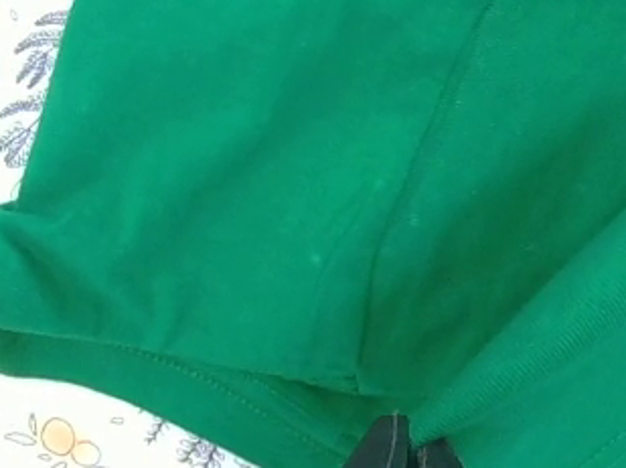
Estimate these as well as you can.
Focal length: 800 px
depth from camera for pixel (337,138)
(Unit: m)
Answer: 0.198 m
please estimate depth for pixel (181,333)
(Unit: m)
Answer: 0.212 m
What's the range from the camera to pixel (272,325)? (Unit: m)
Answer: 0.208 m
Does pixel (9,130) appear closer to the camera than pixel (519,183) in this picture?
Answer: No
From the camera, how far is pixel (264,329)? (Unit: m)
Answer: 0.209 m
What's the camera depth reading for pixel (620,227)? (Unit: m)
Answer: 0.169 m
